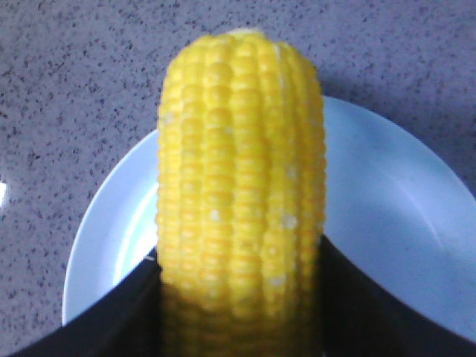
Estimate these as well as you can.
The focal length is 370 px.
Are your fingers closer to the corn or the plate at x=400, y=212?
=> The corn
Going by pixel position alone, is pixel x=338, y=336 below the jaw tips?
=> Yes
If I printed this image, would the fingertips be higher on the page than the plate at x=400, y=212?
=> No
